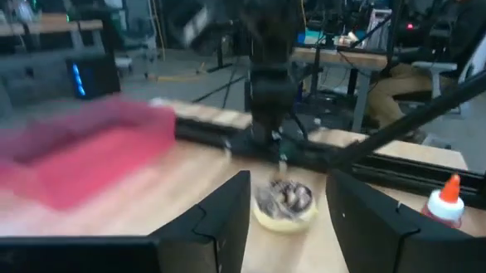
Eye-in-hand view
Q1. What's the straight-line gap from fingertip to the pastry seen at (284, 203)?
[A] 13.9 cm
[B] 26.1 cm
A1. [B] 26.1 cm

